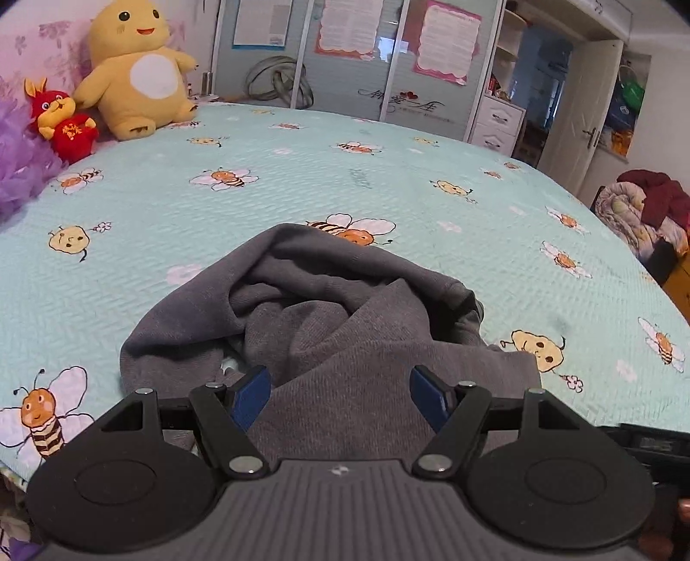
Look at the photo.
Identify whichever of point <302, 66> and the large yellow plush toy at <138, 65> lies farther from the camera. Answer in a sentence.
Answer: Seen from the camera, of point <302, 66> and the large yellow plush toy at <138, 65> the further one is point <302, 66>.
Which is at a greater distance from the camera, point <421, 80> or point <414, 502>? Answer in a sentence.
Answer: Of point <421, 80> and point <414, 502>, the more distant from the viewpoint is point <421, 80>.
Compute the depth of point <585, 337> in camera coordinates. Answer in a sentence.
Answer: The camera is separated from point <585, 337> by 0.42 m.
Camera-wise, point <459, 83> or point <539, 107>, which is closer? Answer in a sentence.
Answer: Of point <459, 83> and point <539, 107>, the one in front from the camera's view is point <459, 83>.
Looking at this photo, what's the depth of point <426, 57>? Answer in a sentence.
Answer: The estimated depth of point <426, 57> from the camera is 1.82 m.
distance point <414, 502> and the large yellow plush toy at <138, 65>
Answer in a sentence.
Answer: The straight-line distance between point <414, 502> and the large yellow plush toy at <138, 65> is 1.31 m.
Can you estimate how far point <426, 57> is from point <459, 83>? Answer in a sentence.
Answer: Taking depth into account, point <459, 83> and point <426, 57> are 0.32 m apart.
